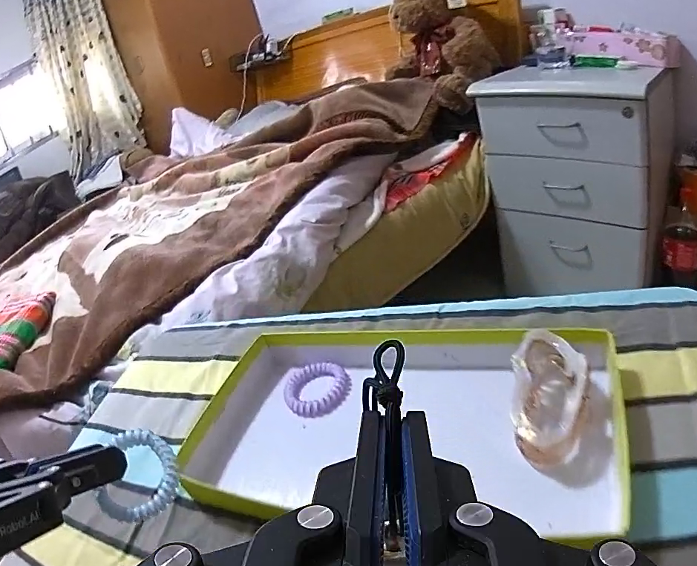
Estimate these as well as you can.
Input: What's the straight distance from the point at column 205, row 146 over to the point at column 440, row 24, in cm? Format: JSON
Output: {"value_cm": 108.7}
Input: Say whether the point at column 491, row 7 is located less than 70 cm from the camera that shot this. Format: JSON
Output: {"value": false}
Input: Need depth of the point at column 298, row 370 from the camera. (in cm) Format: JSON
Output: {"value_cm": 37.5}
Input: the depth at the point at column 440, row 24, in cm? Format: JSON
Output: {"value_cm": 105.2}
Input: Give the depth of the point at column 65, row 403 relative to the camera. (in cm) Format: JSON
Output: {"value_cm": 54.5}
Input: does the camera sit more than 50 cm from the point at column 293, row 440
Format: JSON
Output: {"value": false}
